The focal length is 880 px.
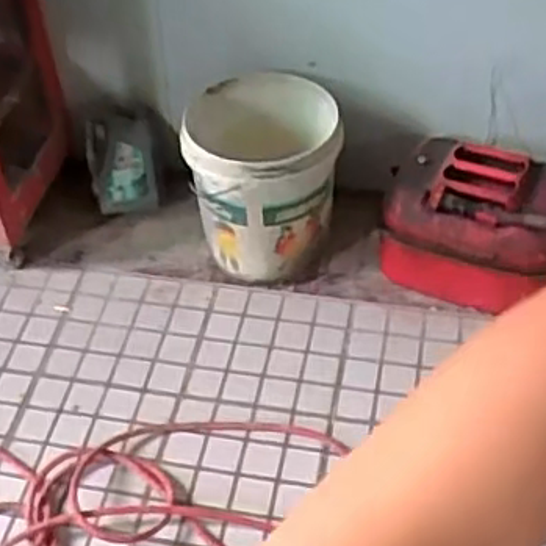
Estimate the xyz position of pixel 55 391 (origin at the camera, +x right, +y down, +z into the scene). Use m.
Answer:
(-0.452, 0.248, 1.820)

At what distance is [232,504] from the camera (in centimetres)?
163.4

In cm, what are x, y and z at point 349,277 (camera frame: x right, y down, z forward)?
(18.2, 1.1, 208.4)

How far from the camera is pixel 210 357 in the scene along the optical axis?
6.235 ft

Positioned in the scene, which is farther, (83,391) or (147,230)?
(147,230)

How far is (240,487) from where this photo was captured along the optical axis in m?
1.652

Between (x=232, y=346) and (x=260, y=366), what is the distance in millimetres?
87

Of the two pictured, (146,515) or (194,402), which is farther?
(194,402)

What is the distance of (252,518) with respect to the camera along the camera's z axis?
160.2cm

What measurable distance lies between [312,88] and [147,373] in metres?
0.691

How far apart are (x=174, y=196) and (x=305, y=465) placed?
0.938 meters

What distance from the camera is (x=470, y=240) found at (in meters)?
1.833

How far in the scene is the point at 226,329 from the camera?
195.1 centimetres

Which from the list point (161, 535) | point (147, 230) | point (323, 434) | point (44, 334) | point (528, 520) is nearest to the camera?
point (528, 520)

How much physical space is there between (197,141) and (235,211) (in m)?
0.168

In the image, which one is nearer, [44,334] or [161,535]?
[161,535]

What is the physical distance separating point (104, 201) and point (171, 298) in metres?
0.358

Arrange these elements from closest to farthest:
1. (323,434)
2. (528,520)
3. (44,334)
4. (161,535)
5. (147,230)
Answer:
(528,520) < (161,535) < (323,434) < (44,334) < (147,230)

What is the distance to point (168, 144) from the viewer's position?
2173 mm

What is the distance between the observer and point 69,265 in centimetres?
209.5

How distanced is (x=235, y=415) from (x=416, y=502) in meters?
1.437

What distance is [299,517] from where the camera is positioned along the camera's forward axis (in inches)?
14.49

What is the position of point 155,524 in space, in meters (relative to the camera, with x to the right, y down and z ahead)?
(-0.211, 0.454, 1.572)
